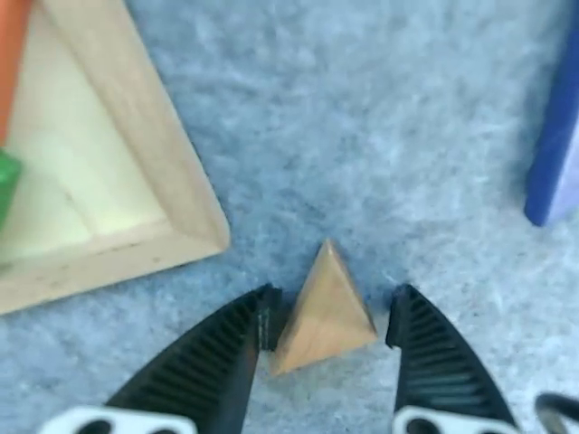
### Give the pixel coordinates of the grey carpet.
<362, 108>

